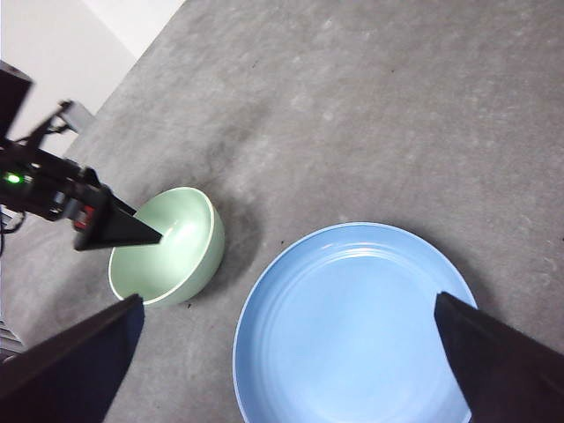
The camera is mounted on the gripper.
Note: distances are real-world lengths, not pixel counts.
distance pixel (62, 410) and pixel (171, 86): Roughly 67.9 centimetres.
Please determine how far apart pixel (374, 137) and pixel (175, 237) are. Close to 26.2 centimetres.
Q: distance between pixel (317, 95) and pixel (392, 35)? Somewhere around 11.7 centimetres.
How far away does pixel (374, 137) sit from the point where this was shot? Its depth is about 42.8 centimetres.
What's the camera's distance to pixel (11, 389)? 7.2 centimetres, roughly.
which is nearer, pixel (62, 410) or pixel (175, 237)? pixel (62, 410)
